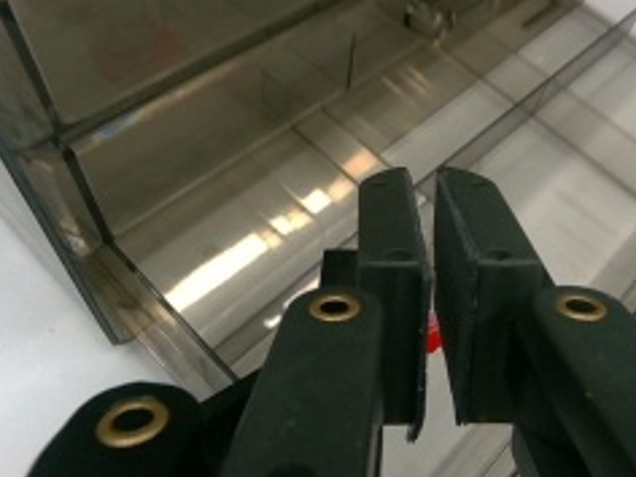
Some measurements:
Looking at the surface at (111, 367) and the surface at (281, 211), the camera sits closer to the surface at (111, 367).
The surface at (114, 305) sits 14.0cm from the camera.
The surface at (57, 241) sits 11.5cm from the camera.
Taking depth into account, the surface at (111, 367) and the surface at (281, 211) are 6.4cm apart.
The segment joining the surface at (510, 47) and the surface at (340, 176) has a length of 10.1cm.
